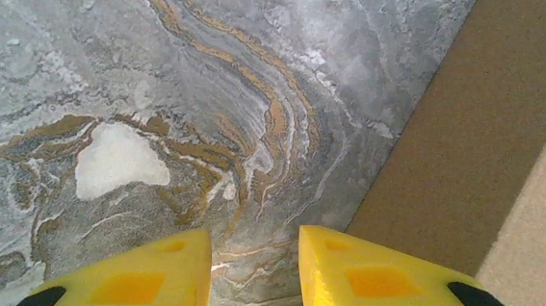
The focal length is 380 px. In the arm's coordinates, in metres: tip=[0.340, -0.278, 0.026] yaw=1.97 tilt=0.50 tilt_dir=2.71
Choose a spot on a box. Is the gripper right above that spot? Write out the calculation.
Box: at (474, 135)
Where the gripper would land: (237, 230)
Error right in the picture ≈ 0.057 m
Error up in the picture ≈ 0.027 m
Picture right, in the arm's axes = (cos(yaw), sin(yaw)) = (cos(1.97), sin(1.97)) = (-0.389, 0.921)
Picture up, in the arm's axes = (-sin(yaw), cos(yaw)) = (-0.921, -0.389)
Move = error right × picture right + error up × picture up = 0.057 × (-0.389, 0.921) + 0.027 × (-0.921, -0.389) = (-0.047, 0.042) m
Goal = tip + move = (0.340, -0.278) + (-0.047, 0.042) = (0.293, -0.236) m
Length of the move = √((-0.047)² + 0.042²) = 0.063 m
Lined up (within 0.02 m)? 0.063 ≥ 0.02, so no
